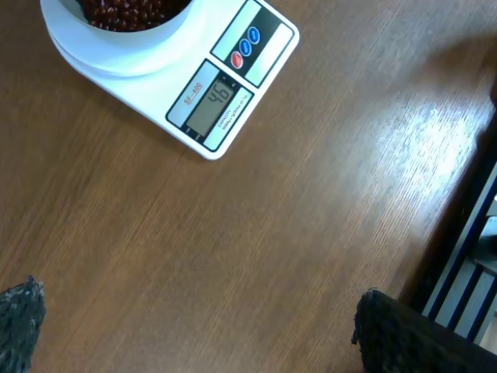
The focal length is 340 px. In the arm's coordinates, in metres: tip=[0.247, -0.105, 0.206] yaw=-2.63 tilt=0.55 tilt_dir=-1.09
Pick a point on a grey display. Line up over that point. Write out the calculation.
Grey display: pixel (217, 97)
Spot straight below the gripper: (199, 245)
Offset right in the image ≈ 0.016 m
Offset up in the image ≈ 0.134 m
Image right, in the arm's axes = (cos(yaw), sin(yaw)) = (cos(-2.63), sin(-2.63)) = (-0.872, -0.490)
Image up, in the arm's axes = (-sin(yaw), cos(yaw)) = (0.490, -0.872)
Move = offset right · image right + offset up · image up = 0.016 · (-0.872, -0.490) + 0.134 · (0.490, -0.872) = (0.052, -0.125) m
Goal = tip + move = (0.247, -0.105) + (0.052, -0.125) = (0.299, -0.230) m
Length of the move = √(0.052² + (-0.125)²) = 0.135 m
Lined up before the move (within 0.02 m)? 0.135 ≥ 0.02, so no
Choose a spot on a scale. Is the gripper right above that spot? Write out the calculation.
Scale: pixel (189, 70)
Spot straight below the gripper: (199, 245)
Offset right in the image ≈ -0.010 m
Offset up in the image ≈ 0.157 m
Image right, in the arm's axes = (cos(yaw), sin(yaw)) = (cos(-2.63), sin(-2.63)) = (-0.872, -0.490)
Image up, in the arm's axes = (-sin(yaw), cos(yaw)) = (0.490, -0.872)
Move = offset right · image right + offset up · image up = -0.010 · (-0.872, -0.490) + 0.157 · (0.490, -0.872) = (0.086, -0.132) m
Goal = tip + move = (0.247, -0.105) + (0.086, -0.132) = (0.333, -0.237) m
Length of the move = √(0.086² + (-0.132)²) = 0.158 m
Lined up (within 0.02 m)? 0.158 ≥ 0.02, so no
